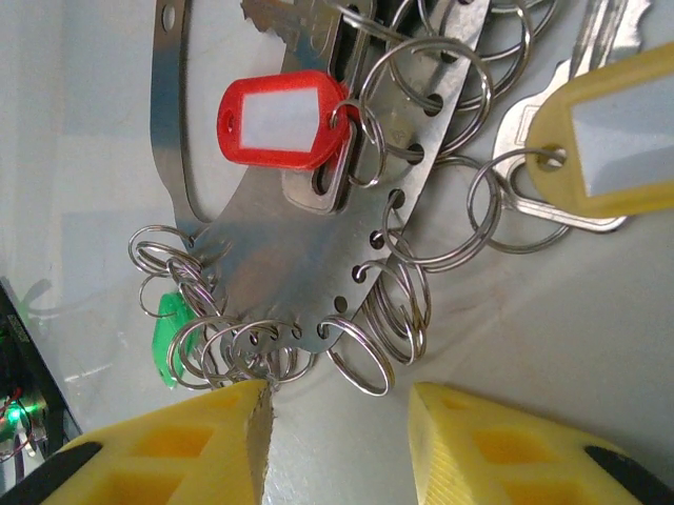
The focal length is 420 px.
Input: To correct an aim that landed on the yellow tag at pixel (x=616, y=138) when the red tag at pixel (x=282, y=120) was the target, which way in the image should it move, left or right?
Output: Left.
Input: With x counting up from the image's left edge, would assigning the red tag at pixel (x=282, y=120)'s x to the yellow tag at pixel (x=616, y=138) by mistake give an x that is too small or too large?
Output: Too small.
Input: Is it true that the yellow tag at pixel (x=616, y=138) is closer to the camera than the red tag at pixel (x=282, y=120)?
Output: Yes.
